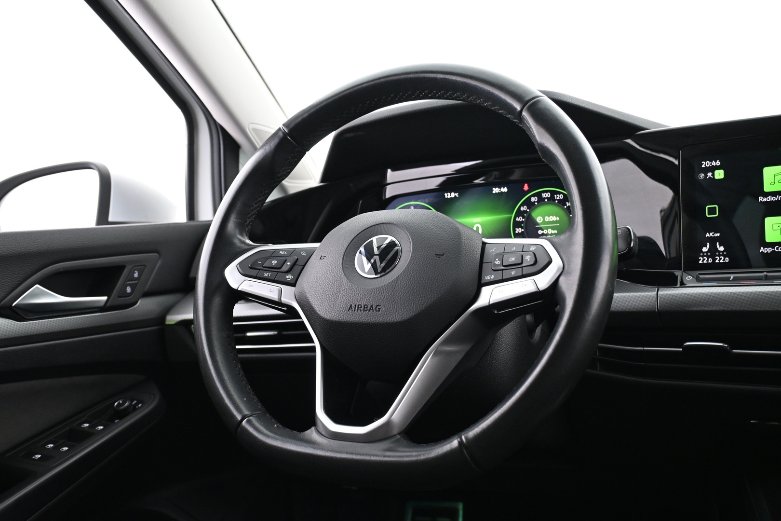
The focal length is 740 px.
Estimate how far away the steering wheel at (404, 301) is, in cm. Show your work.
Edges: (196, 275), (614, 275)
Physical size ≈ 35.2 cm
Apparent size = 614 − 196 = 418 px
Depth = focal length × physical size / apparent size = 740 × 35.2 / 418 = 62.3 cm
